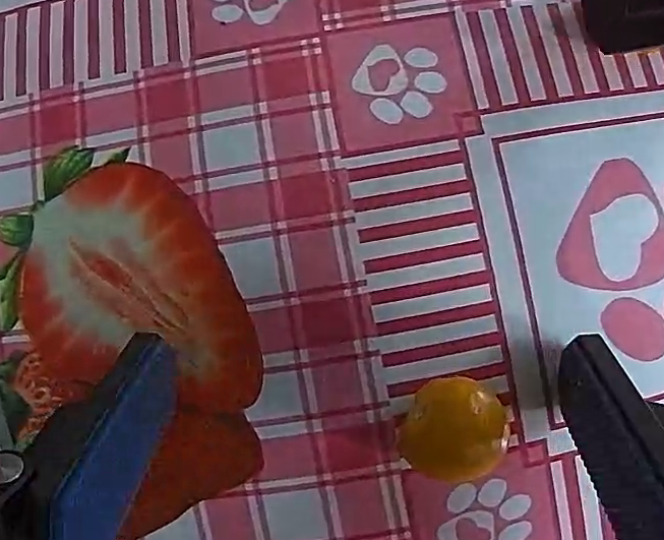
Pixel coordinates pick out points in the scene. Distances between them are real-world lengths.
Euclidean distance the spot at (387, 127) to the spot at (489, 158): 0.02 m
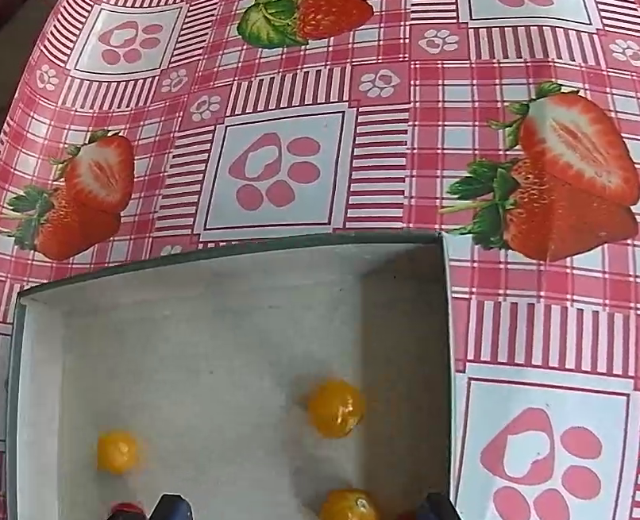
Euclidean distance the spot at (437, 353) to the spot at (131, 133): 0.22 m
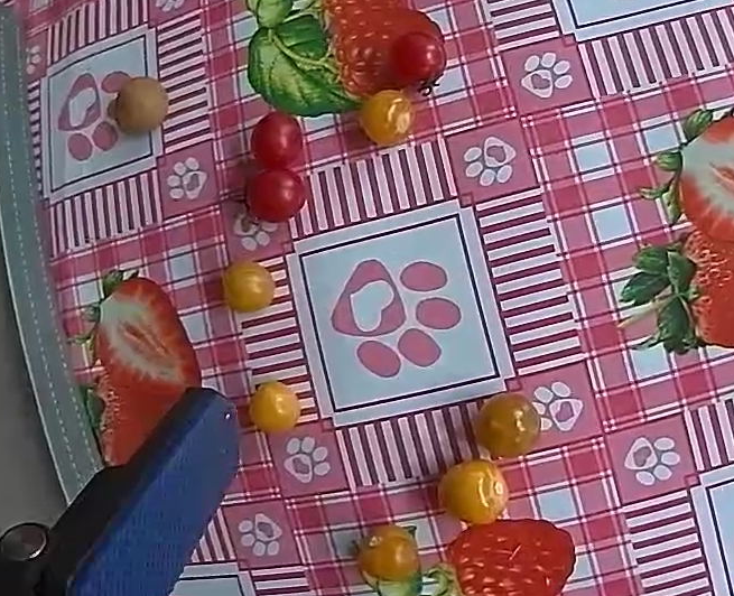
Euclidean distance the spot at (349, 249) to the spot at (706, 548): 0.18 m
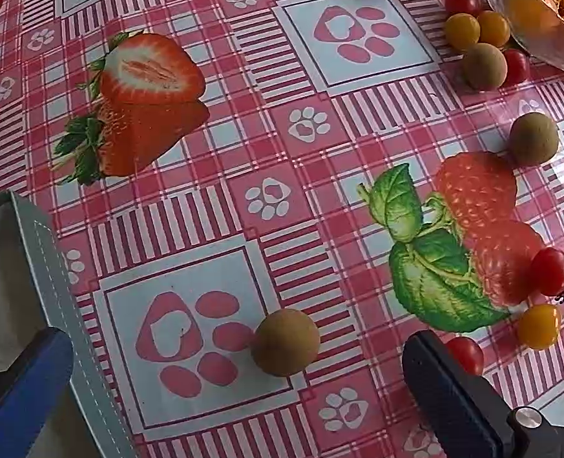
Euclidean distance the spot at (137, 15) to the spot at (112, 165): 0.10 m
